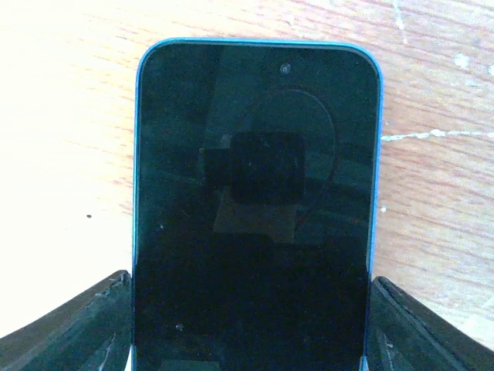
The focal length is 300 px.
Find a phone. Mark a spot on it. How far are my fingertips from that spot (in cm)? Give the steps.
Where the fingertips would meet: at (251, 287), depth ≈ 9.6 cm
Phone: at (256, 158), depth ≈ 8.7 cm
Forward = object depth - fingertip depth = 8.7 - 9.6 = -0.9 cm
Right of the fingertips ≈ 0.1 cm
Down from the fingertips ≈ -4.0 cm
Distance = sqrt(forward^2 + right^2 + down^2) = sqrt((-0.9)^2 + 0.1^2 + (-4.0)^2) = 4.1 cm
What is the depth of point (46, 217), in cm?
10.1
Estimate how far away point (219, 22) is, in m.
0.101
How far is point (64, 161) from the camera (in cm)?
10.1
